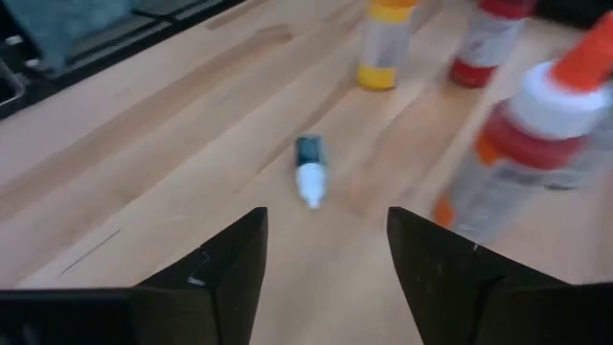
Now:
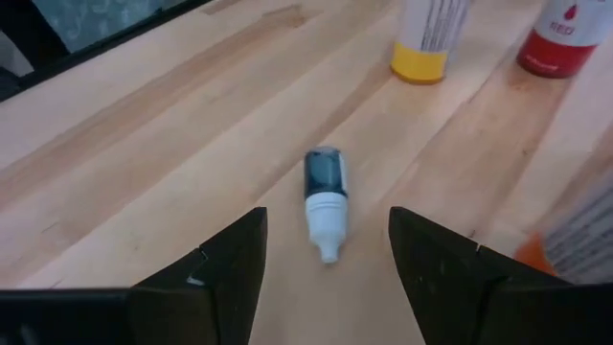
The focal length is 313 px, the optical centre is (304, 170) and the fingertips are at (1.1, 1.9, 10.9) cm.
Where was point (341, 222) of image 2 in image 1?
[322, 183]
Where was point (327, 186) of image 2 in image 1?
[312, 159]
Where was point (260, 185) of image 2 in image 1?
[256, 168]
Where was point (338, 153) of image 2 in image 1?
[320, 138]
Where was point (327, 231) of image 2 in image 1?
[312, 189]
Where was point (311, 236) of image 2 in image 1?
[300, 193]
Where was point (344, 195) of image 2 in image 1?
[324, 165]
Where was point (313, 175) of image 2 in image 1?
[302, 152]
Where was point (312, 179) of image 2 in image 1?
[302, 155]
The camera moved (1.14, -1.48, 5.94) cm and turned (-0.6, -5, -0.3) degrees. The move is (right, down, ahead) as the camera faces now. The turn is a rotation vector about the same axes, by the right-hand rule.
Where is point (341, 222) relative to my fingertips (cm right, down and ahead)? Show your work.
Match in image 1: (322, 183)
Lens distortion: small
Corrected for the turn = (322, 183) rotated by (0.6, 5, 0.3) degrees = (350, 180)
Shift in y = 180 − 222 = -42 px
Pixels from centre = 180 − 170 = 10 px
Depth = (focal length × move down − pixels from centre × move ahead) ÷ shift = (313 × (-1.48) − 10 × 5.94) ÷ (-42) = (-463.24 − 59.4) ÷ (-42) = -522.64 ÷ (-42) = 12.4 cm
Right of the camera = (x − centre x) × depth ÷ focal length = (341 − 304) × 12.4 ÷ 313 = 1.5 cm
Down from the camera = (y − centre y) × depth ÷ focal length = (222 − 170) × 12.4 ÷ 313 = 2.1 cm
Offset = (right, down, depth) − fingertips = (1.5, 2.1, 12.4) − (1.1, 1.9, 10.9) = (0.4, 0.2, 1.5) cm
Between the fingers? maybe
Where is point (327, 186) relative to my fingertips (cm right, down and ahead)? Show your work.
Match in image 1: (312, 159)
Lens distortion: small
Corrected for the turn = (312, 159) rotated by (0.6, 5, 0.3) degrees = (340, 156)
Shift in y = 156 − 186 = -30 px
Pixels from centre = 156 − 170 = -14 px
Depth = (focal length × move down − pixels from centre × move ahead) ÷ shift = (313 × (-1.48) − (-14) × 5.94) ÷ (-30) = (-463.24 − (-83.16)) ÷ (-30) = -380.08 ÷ (-30) = 12.7 cm
Right of the camera = (x − centre x) × depth ÷ focal length = (327 − 304) × 12.7 ÷ 313 = 0.9 cm
Down from the camera = (y − centre y) × depth ÷ focal length = (186 − 170) × 12.7 ÷ 313 = 0.6 cm
Offset = (right, down, depth) − fingertips = (0.9, 0.6, 12.7) − (1.1, 1.9, 10.9) = (-0.2, -1.3, 1.8) cm
Between the fingers? no
